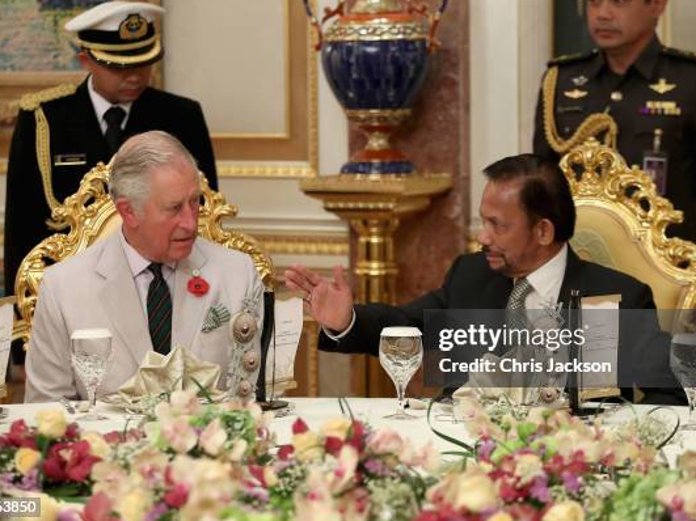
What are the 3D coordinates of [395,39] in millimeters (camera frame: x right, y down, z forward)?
(152, -712, 9695)

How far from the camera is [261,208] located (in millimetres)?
11055

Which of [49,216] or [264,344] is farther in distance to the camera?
[49,216]

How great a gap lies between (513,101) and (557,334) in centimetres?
498

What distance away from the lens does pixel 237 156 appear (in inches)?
436

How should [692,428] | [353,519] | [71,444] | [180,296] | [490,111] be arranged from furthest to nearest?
1. [490,111]
2. [180,296]
3. [692,428]
4. [71,444]
5. [353,519]

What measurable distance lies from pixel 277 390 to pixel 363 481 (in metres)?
2.02

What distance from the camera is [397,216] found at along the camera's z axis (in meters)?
9.99

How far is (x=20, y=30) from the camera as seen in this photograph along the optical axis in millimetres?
11462

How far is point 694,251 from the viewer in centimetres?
710

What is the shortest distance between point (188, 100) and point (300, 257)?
166 cm

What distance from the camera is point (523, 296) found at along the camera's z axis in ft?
22.0

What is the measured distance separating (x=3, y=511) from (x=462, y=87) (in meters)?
6.68

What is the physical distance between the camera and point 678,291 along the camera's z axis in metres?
7.05

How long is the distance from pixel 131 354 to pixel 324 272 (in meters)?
4.40

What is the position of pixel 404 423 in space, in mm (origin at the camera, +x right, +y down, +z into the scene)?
(102, 295, 5445)

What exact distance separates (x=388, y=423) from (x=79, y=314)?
4.22 ft

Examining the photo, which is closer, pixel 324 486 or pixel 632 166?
pixel 324 486

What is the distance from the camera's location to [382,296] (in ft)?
33.6

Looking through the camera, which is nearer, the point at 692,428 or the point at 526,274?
the point at 692,428

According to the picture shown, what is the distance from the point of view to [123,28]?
901 cm

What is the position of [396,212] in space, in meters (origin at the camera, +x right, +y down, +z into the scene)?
(0.16, -0.16, 9.87)

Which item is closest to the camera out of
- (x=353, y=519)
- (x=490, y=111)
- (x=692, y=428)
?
(x=353, y=519)
